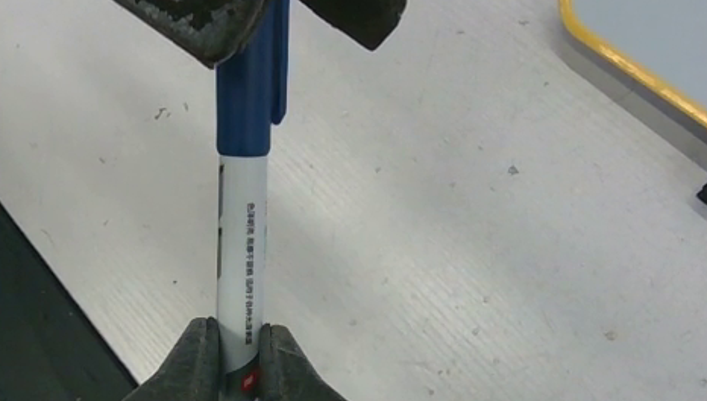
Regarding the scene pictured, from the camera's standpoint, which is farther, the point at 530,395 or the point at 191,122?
the point at 191,122

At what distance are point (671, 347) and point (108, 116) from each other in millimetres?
325

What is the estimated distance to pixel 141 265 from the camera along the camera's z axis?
35.7 cm

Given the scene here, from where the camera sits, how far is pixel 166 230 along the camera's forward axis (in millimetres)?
362

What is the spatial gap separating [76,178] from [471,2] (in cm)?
24.9

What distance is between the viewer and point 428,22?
392 mm

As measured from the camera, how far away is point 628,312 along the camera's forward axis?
335 millimetres

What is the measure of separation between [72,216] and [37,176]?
3.7 centimetres

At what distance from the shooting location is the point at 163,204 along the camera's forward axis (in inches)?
14.46

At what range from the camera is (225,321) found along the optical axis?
134mm

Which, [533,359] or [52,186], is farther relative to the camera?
[52,186]

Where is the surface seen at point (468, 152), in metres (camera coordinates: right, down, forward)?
(0.059, -0.025, 0.365)

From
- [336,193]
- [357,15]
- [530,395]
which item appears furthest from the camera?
[336,193]

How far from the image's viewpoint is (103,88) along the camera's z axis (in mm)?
394

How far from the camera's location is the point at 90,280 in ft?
1.167

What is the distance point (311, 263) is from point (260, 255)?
21.9cm

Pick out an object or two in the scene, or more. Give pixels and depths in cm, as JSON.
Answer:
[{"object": "marker", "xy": [240, 233], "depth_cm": 13.0}]

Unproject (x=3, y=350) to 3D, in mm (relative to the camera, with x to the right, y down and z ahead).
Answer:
(-198, 84, 344)
